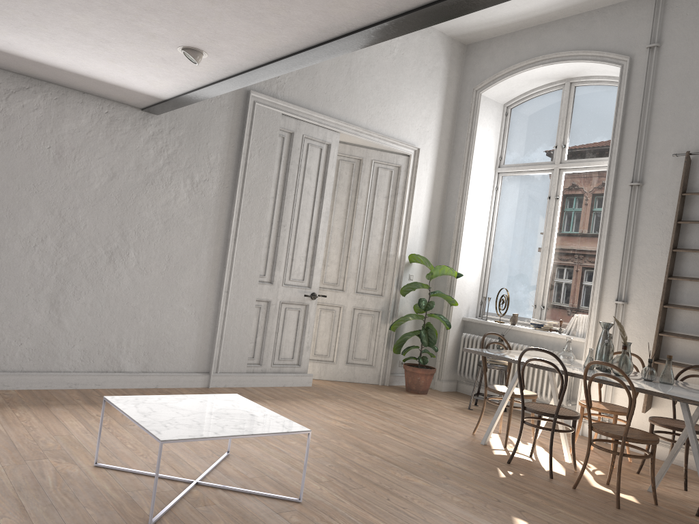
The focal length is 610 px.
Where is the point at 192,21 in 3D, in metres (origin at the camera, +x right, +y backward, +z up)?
(-0.82, -3.16, 1.28)

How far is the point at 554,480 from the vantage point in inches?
171

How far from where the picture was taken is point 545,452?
5.13m

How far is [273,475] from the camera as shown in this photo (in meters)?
3.64

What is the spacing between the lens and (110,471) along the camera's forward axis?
11.0ft

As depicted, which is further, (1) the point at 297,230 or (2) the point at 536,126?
(2) the point at 536,126

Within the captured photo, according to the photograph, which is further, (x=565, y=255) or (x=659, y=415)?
(x=565, y=255)

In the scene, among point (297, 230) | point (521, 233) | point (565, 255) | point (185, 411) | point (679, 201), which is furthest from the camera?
point (521, 233)

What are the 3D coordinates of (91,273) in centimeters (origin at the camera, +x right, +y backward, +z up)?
(-219, -514, -5)

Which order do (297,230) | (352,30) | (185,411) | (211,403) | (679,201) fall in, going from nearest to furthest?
1. (352,30)
2. (185,411)
3. (211,403)
4. (679,201)
5. (297,230)

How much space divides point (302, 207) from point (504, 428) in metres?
3.04

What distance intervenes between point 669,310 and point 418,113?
3.61 metres

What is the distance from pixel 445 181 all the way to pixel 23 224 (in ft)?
16.1

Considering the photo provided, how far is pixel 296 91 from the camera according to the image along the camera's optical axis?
6286 millimetres

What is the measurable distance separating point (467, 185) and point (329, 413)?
354 centimetres

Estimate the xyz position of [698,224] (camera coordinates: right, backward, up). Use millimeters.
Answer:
(3123, -5414, 379)

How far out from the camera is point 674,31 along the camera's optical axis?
5784 millimetres

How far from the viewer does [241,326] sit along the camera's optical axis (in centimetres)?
609

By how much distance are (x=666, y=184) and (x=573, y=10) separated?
89.1 inches

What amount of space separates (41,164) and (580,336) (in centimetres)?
540

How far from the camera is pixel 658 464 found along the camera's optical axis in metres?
5.22

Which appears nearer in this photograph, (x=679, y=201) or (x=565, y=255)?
(x=679, y=201)

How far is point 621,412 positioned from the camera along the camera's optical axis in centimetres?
496
